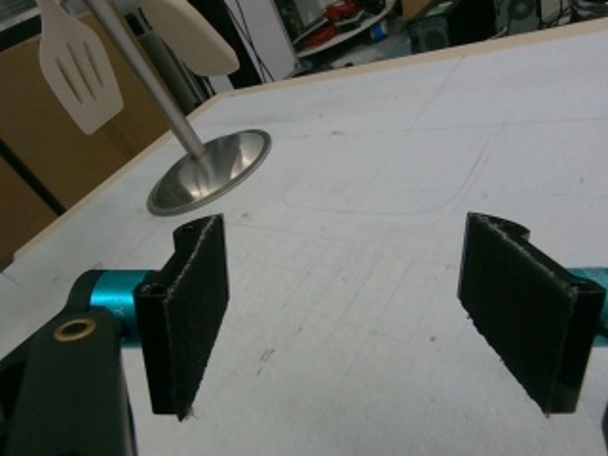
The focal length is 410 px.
Operator: Camera-to-spot at pixel (164, 367) range? (in centimetres)
Robot: 7.0
Operator: farther from camera: the spot at pixel (301, 342) than the spot at pixel (441, 82)? Answer yes or no.
Robot: no
Operator: Please tell me the depth of the spot at pixel (114, 170) as seen from the camera. (in centimetres)
Robot: 193.5
Operator: Quick sanity check: the spot at pixel (59, 369) more than 2.3 cm out from the camera? Answer yes or no.
Robot: yes
